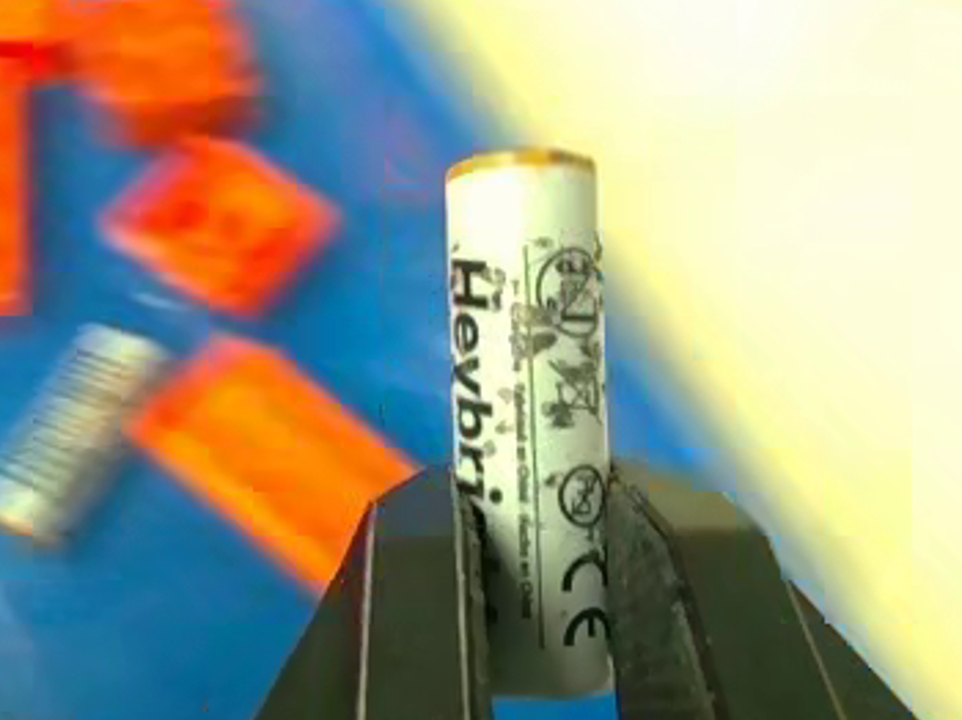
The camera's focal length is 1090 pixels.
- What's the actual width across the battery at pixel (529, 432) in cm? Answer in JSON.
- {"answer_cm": 1.3}
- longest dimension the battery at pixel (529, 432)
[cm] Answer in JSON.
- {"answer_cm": 4.6}
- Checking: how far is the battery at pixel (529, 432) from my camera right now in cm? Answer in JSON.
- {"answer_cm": 9.2}
